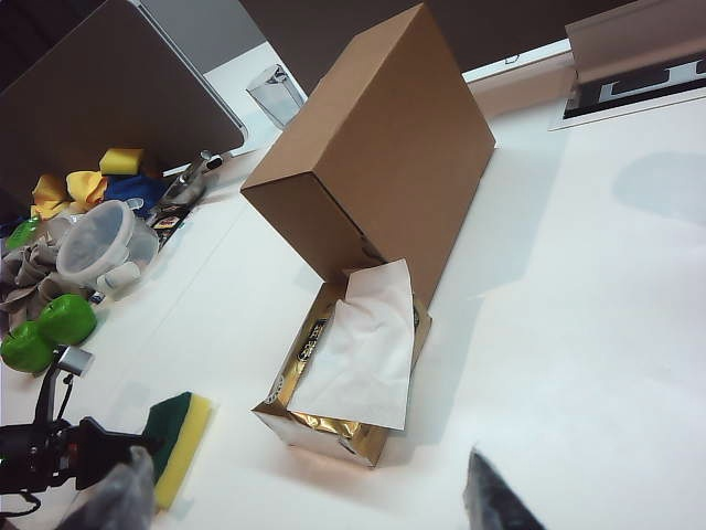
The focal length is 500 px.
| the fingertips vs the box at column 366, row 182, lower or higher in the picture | lower |
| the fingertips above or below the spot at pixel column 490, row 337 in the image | below |
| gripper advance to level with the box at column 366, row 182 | 304 mm |
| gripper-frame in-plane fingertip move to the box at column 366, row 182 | 8 mm to the right / 69 mm down |
